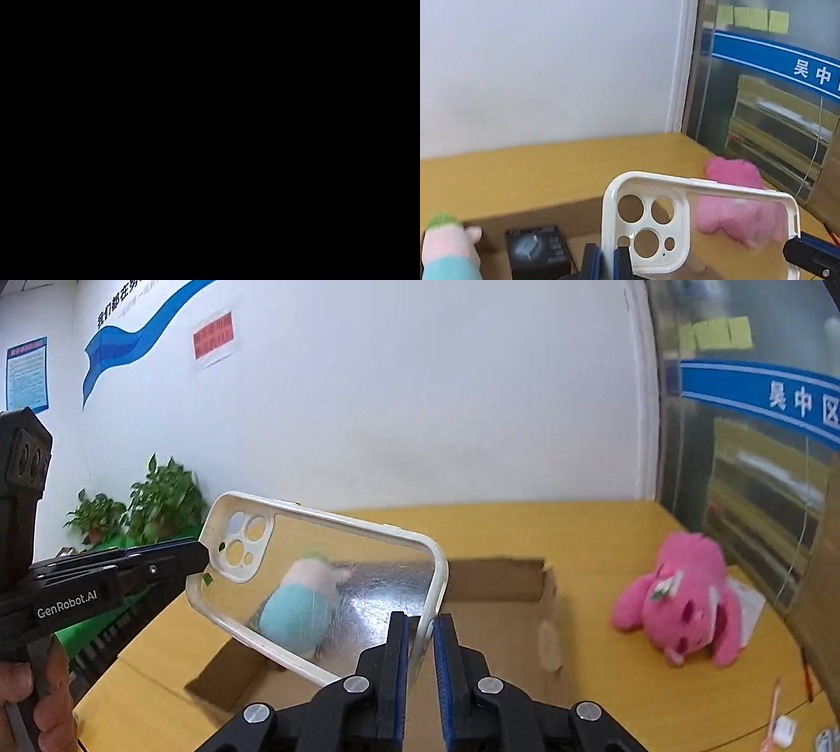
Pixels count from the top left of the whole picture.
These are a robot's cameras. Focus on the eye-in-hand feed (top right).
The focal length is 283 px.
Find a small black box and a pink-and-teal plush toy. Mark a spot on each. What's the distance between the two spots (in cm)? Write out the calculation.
Small black box: at (539, 253), depth ≈ 43.4 cm
Pink-and-teal plush toy: at (451, 269), depth ≈ 31.7 cm
Offset in the image plane ≈ 9.5 cm
Depth offset = 43.4 - 31.7 = 11.7 cm
Total distance = √(offset in the image plane² + depth offset²) = √(9.5² + 11.7²) = 15.1 cm
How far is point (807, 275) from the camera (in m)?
0.461
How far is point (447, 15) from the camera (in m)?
0.593
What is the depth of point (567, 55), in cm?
80.2
